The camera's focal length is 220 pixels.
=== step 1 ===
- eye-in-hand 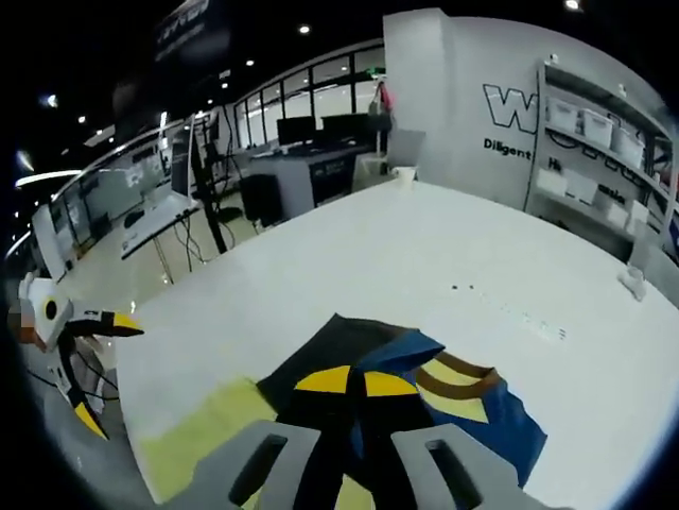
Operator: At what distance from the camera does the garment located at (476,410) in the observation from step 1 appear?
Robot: approximately 18.6 centimetres
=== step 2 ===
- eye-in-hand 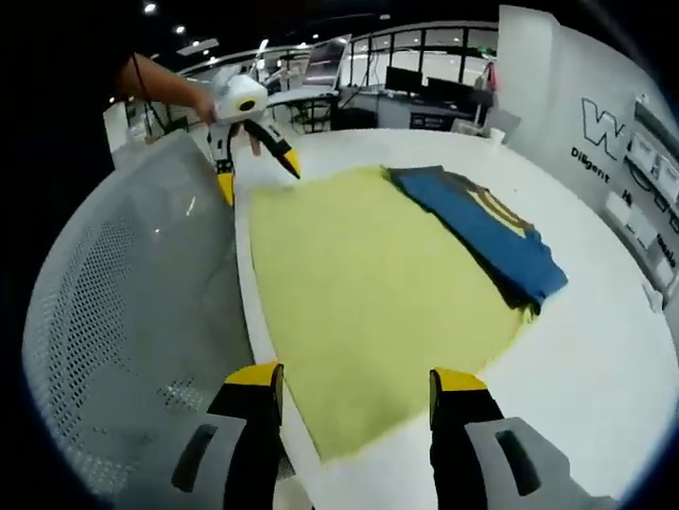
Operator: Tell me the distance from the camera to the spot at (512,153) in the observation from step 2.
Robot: approximately 74.6 centimetres
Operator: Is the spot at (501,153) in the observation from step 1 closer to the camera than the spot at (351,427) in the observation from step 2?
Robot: no
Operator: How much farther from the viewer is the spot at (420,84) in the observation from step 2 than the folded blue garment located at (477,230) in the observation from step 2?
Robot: approximately 185.6 centimetres
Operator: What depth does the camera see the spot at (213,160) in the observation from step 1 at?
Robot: approximately 242.2 centimetres
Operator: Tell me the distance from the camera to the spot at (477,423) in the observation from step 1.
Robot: approximately 17.3 centimetres
